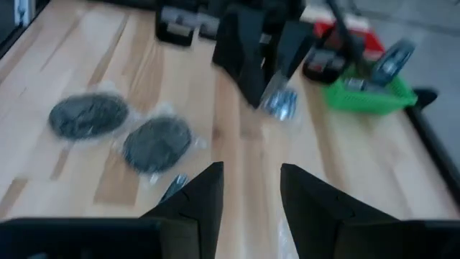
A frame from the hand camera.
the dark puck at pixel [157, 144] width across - 9 cm
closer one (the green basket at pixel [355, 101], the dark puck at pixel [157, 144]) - The dark puck
